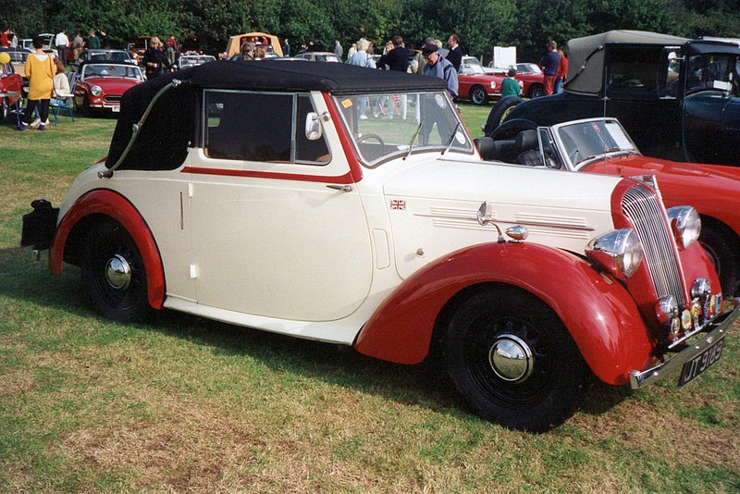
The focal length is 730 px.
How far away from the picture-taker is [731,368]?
4.54m

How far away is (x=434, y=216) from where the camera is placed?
4.07m

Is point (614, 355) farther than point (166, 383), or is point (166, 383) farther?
point (166, 383)

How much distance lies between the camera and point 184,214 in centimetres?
472

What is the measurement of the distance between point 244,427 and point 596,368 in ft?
5.84

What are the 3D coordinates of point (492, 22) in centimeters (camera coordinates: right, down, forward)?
(775, -1418, 4638)

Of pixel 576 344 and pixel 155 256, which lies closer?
pixel 576 344

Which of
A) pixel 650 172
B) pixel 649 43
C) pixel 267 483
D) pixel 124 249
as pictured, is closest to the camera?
pixel 267 483

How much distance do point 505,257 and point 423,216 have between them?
624 mm

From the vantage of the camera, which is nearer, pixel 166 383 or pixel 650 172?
pixel 166 383

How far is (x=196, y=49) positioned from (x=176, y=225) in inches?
1836

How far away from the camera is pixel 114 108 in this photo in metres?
18.0

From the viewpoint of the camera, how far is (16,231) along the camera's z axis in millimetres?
7738

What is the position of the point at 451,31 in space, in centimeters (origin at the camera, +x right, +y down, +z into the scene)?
(517, -1359, 4638)

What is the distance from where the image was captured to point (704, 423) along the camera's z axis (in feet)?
12.6

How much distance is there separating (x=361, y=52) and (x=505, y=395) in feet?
44.2

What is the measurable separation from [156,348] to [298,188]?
1483 mm

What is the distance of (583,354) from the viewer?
3400mm

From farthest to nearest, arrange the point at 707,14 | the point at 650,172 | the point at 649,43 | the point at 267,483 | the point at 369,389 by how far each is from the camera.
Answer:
1. the point at 707,14
2. the point at 649,43
3. the point at 650,172
4. the point at 369,389
5. the point at 267,483

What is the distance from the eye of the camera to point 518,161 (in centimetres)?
660

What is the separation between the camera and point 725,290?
5930mm

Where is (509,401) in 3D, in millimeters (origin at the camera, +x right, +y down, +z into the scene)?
(712, 792, 3752)

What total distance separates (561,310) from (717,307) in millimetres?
1204
